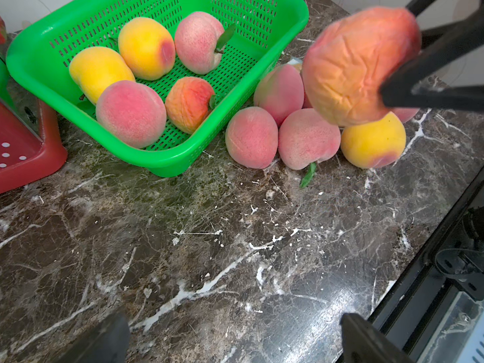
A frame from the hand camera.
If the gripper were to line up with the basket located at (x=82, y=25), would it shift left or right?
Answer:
left
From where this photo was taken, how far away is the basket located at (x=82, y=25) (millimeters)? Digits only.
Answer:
309
